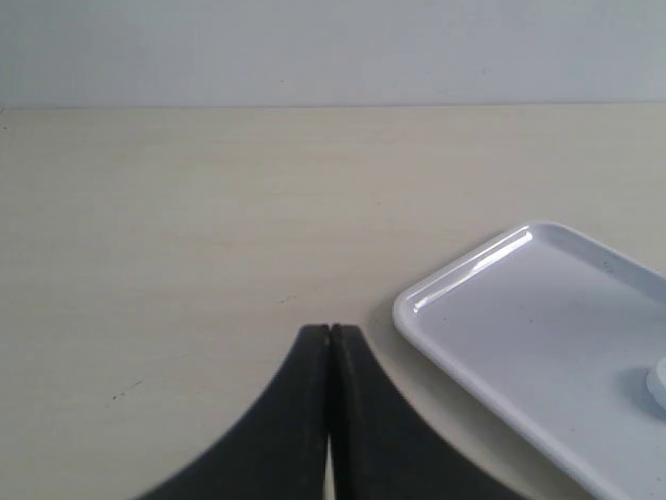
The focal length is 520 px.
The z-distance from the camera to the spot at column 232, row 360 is 33.7 centimetres.
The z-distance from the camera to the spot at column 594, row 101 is 67.1 centimetres.
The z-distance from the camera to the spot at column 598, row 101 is 67.1 centimetres.
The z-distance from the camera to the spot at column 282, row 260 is 41.7 centimetres.
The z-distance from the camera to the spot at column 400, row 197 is 49.2 centimetres.
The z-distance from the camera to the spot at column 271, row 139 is 58.4 centimetres.
